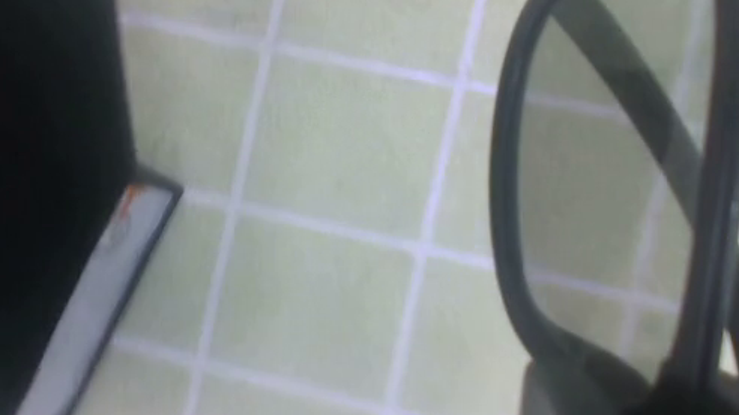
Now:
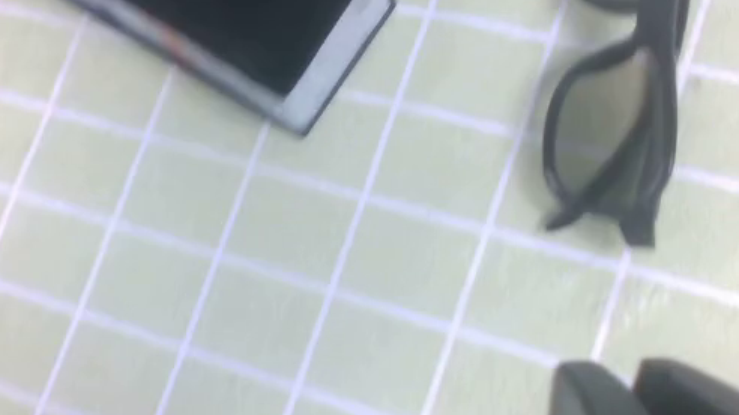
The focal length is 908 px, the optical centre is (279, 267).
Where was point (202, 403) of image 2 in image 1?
out of view
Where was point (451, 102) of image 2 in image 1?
[282, 356]
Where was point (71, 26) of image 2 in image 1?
out of view
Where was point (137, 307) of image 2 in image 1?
out of view
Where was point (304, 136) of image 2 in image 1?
out of view
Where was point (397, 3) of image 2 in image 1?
[184, 188]
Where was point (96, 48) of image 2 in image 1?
out of view
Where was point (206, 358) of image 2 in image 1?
out of view
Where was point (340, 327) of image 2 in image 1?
out of view
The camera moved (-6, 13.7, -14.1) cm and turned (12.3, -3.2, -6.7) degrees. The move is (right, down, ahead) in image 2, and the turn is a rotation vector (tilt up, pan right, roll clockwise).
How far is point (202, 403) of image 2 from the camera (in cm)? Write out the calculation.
Match in image 1: out of view, so can't triangulate
Depth: about 35.4 cm
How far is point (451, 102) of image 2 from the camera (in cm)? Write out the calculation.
Match in image 1: (282, 356)
Lens distortion: small
Corrected for the turn = (282, 356) rotated by (-12.3, 3.2, 6.7) degrees = (311, 563)
Disparity in y = 563 - 102 = 461 px
Pixels from centre = 563 - 267 = 296 px
Depth = (focal length * move down - pixels from centre * move ahead) / disparity = (908 * 13.7 - 296 * (-14.1)) / 461 = (12439.6 - (-4173.6)) / 461 = 16613.2 / 461 = 36.0 cm
